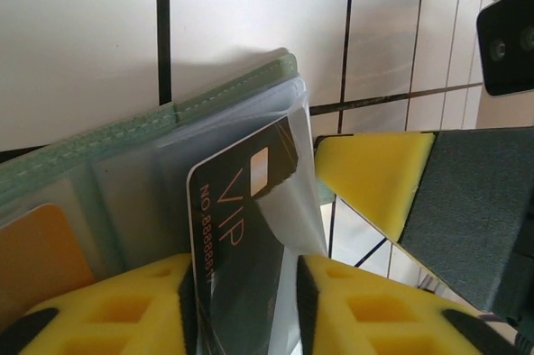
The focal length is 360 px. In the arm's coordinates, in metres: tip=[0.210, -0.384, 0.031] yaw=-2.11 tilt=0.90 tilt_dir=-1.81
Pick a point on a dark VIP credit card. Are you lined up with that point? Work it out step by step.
Dark VIP credit card: at (236, 220)
Going straight down, the gripper lands at: (234, 263)
Error right in the image ≈ 0.001 m
Error up in the image ≈ 0.012 m
Image right, in the arm's axes = (cos(yaw), sin(yaw)) = (cos(-2.11), sin(-2.11)) = (-0.513, -0.858)
Image up, in the arm's axes = (-sin(yaw), cos(yaw)) = (0.858, -0.513)
Move = error right × image right + error up × image up = 0.001 × (-0.513, -0.858) + 0.012 × (0.858, -0.513) = (0.010, -0.007) m
New position = tip + move = (0.210, -0.384) + (0.010, -0.007) = (0.220, -0.391) m
Length of the move = √(0.010² + (-0.007)²) = 0.012 m
Lined up (within 0.02 m)? 0.012 < 0.02, so yes
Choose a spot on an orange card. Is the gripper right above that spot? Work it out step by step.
Orange card: at (19, 256)
Going straight down, the gripper lands at: (234, 263)
Error right in the image ≈ -0.046 m
Error up in the image ≈ 0.017 m
Image right, in the arm's axes = (cos(yaw), sin(yaw)) = (cos(-2.11), sin(-2.11)) = (-0.513, -0.858)
Image up, in the arm's axes = (-sin(yaw), cos(yaw)) = (0.858, -0.513)
Move = error right × image right + error up × image up = -0.046 × (-0.513, -0.858) + 0.017 × (0.858, -0.513) = (0.038, 0.031) m
New position = tip + move = (0.210, -0.384) + (0.038, 0.031) = (0.248, -0.353) m
Length of the move = √(0.038² + 0.031²) = 0.049 m
Lined up (within 0.02 m)? 0.049 ≥ 0.02, so no
